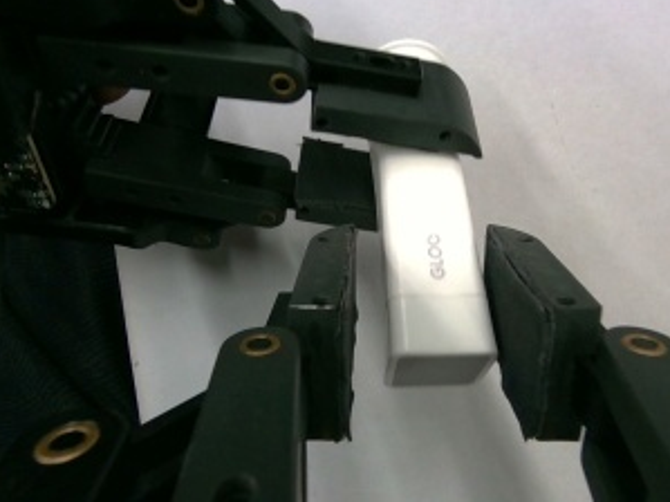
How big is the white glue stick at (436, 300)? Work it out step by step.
Real size ≈ 5.1 cm
Opposite edges: (426, 152), (442, 384)
Apparent size = √((442 - 426)² + (384 - 152)²) = 233 px
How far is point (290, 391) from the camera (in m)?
0.059
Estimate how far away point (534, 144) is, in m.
0.170
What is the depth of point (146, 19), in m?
0.088
